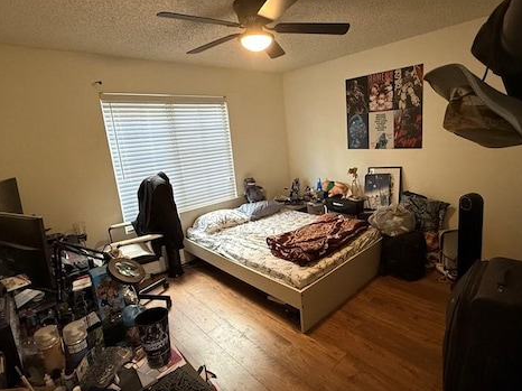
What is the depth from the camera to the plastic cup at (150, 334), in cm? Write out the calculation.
Edges: (151, 307), (156, 368)
Physical size across the view ≈ 22.6 cm
Size in pixels = √((156 - 151)² + (368 - 307)²) = 61 px
Focal length ≈ 280 px
Distance from the camera = focal length · physical size / size in pixels = 280 · 22.6 / 61 = 103.7 cm
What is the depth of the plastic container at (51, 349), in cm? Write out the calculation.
Edges: (48, 325), (60, 371)
Physical size across the view ≈ 16.9 cm
Size in pixels = √((60 - 48)² + (371 - 325)²) = 48 px
Distance from the camera = focal length · physical size / size in pixels = 280 · 16.9 / 48 = 98.6 cm
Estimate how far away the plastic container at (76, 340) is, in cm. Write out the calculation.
Edges: (71, 321), (77, 365)
Physical size across the view ≈ 15.9 cm
Size in pixels = √((77 - 71)² + (365 - 321)²) = 44 px
Distance from the camera = focal length · physical size / size in pixels = 280 · 15.9 / 44 = 101.2 cm
